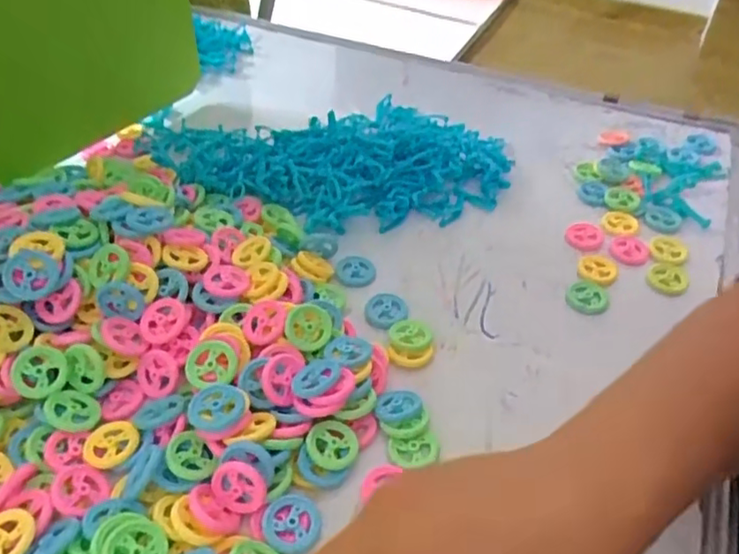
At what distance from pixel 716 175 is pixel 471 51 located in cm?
173.7

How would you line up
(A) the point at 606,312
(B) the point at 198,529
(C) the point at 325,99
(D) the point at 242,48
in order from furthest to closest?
(C) the point at 325,99 → (D) the point at 242,48 → (A) the point at 606,312 → (B) the point at 198,529

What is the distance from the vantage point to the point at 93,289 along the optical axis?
403 mm

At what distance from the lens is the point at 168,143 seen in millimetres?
588

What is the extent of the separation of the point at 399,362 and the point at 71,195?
0.932ft

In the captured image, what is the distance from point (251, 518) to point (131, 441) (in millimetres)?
84

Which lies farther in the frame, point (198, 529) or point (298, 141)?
point (298, 141)

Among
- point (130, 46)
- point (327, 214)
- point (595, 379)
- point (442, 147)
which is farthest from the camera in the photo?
point (130, 46)

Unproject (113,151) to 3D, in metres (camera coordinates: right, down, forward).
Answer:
(-0.238, -0.117, 0.592)

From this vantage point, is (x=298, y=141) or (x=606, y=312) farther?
(x=298, y=141)

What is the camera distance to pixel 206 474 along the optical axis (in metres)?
0.34

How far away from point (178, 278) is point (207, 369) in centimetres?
7.4

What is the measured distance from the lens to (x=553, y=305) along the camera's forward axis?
455 millimetres

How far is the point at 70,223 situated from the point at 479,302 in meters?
0.29

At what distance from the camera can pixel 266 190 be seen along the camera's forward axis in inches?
20.26

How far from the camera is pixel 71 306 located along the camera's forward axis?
1.303ft

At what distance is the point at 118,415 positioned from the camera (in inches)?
14.90

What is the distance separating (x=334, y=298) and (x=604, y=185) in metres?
0.28

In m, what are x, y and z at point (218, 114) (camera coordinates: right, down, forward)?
(-0.168, -0.181, 0.702)

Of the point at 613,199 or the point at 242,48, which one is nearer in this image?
the point at 613,199

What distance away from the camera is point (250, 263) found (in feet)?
1.45

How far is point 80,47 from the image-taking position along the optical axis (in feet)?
2.03

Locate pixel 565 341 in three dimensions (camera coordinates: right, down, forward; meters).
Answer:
(0.136, 0.045, 0.427)
